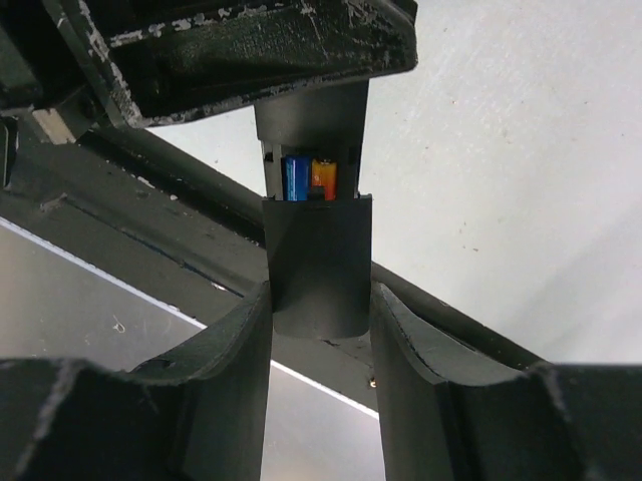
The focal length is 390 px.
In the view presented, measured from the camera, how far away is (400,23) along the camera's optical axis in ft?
0.226

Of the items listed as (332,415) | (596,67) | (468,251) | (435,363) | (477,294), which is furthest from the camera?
(332,415)

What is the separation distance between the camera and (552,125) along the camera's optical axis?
0.254m

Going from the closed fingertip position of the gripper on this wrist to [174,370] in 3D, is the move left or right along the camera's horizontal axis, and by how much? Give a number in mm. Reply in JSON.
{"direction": "left", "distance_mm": 25}

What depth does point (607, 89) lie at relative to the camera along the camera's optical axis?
238 mm

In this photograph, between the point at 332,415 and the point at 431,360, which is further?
the point at 332,415

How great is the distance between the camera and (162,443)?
0.051 metres

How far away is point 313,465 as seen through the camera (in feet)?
1.686

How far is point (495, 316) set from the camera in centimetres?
34.8

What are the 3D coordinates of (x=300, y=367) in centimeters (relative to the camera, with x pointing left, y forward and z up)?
(2.6, 41.0, -13.0)

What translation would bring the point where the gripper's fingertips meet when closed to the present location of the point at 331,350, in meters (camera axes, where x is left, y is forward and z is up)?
(-0.007, 0.240, -0.089)

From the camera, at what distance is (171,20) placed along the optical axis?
0.208 ft

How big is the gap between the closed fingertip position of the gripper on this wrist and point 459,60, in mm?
180

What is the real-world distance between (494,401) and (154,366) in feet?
0.188

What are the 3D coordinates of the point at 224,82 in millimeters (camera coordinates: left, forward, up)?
(19, 73, 30)

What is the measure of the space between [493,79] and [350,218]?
6.97 inches

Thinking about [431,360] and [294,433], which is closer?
[431,360]

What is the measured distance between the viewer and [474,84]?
247mm

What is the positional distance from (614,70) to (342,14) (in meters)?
0.245

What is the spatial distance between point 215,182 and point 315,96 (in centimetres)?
21.8

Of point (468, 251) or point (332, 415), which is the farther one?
point (332, 415)

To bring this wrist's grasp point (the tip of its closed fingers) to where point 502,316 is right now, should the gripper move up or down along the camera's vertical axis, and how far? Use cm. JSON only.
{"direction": "down", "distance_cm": 4.8}

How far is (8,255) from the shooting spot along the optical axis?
1.292 feet

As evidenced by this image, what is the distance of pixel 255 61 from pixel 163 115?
19 mm

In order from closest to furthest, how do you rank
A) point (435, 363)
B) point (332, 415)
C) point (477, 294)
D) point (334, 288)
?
point (435, 363)
point (334, 288)
point (477, 294)
point (332, 415)

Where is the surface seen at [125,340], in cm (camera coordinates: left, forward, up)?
(22.3, 43.5, -10.8)

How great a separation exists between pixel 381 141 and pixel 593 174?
148mm
